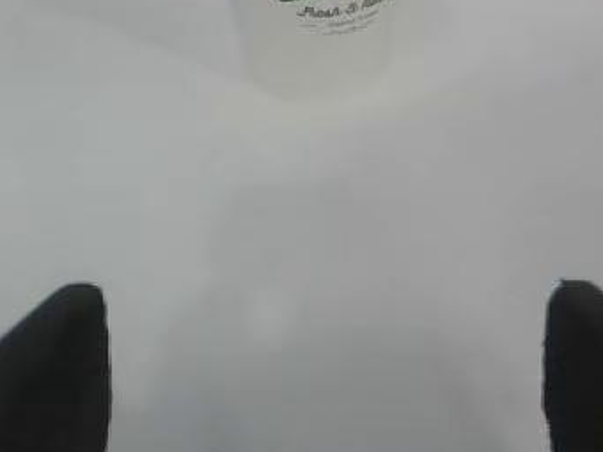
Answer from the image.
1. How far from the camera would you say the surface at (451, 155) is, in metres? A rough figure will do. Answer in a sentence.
Relative to the camera, the surface at (451, 155) sits at a depth of 0.32 metres.
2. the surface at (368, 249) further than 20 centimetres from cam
yes
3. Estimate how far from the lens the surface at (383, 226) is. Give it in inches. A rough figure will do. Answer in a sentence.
Looking through the camera, the surface at (383, 226) is about 12 inches away.
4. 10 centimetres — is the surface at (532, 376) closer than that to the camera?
no
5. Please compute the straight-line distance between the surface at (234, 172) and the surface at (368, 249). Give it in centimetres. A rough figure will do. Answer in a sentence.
The Euclidean distance from the surface at (234, 172) to the surface at (368, 249) measures 6 centimetres.
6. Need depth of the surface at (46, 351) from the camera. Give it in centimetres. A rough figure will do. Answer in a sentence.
The depth of the surface at (46, 351) is 10 centimetres.
